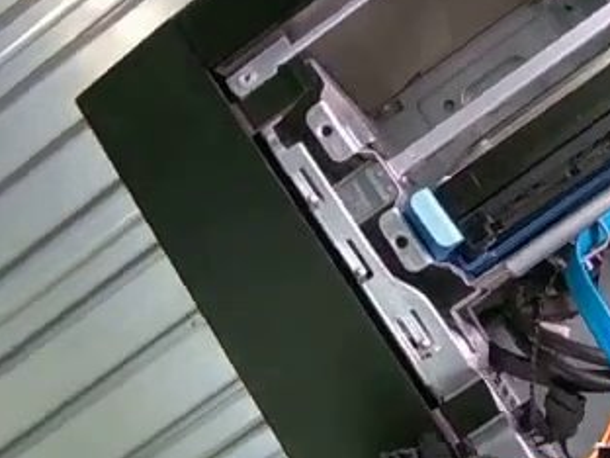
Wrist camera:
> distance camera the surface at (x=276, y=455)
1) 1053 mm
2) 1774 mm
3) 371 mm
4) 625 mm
3
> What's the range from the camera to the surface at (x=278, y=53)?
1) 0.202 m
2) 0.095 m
1
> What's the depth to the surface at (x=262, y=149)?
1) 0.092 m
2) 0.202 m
2
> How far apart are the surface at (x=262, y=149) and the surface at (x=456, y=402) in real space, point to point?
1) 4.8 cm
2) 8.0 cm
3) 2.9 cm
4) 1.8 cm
2
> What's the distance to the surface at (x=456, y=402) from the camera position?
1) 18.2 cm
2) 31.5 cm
1
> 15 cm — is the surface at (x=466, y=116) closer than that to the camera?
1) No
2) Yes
1
